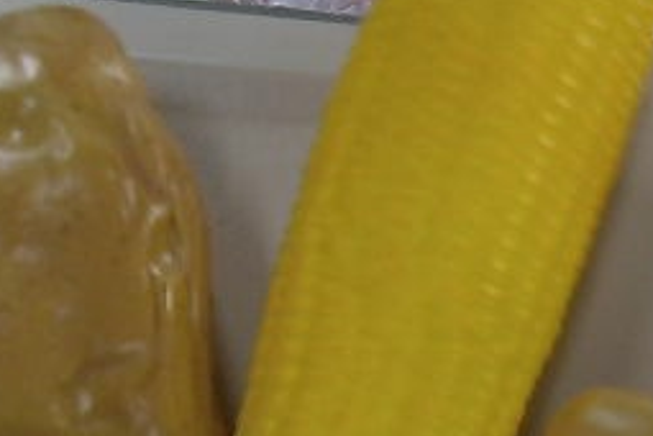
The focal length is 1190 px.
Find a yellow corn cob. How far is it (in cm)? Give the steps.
Position in the image: (464, 165)
Endpoints: (295, 208), (564, 307)
Size in pixels = √((564 − 295)² + (307 − 208)²) = 287 px
True size ≈ 4.7 cm
Distance from the camera = focal length × true size ÷ size in pixels = 1190 × 4.7 ÷ 287 = 19.5 cm
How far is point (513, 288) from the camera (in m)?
0.190
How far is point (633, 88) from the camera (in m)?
0.207
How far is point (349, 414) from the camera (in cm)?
18.2
